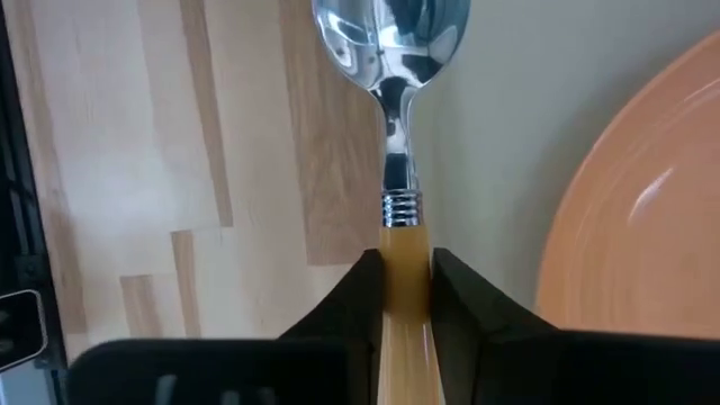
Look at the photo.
What's the depth of the spot at pixel (x=527, y=282) in this frame?
Answer:
About 17.5 centimeters.
Out of the spot at pixel (x=386, y=293) and the spot at pixel (x=590, y=143), which is closer in?
Answer:
The spot at pixel (x=386, y=293).
Kindly provide the distance between the spot at pixel (x=668, y=51) and the spot at pixel (x=386, y=293).
Answer:
About 16.2 centimeters.
In this photo, does the spot at pixel (x=532, y=109) lie less than 7 centimeters from the point the shot was taken from?
Answer:
No.
What's the z-distance of the spot at pixel (x=668, y=51) from the camera?
Answer:
About 15.4 centimeters.
What is the depth value of the spot at pixel (x=97, y=191)?
Answer:
About 23.1 centimeters.
How far is the spot at pixel (x=97, y=191) located from the spot at pixel (x=590, y=143)?
Answer:
About 27.9 centimeters.
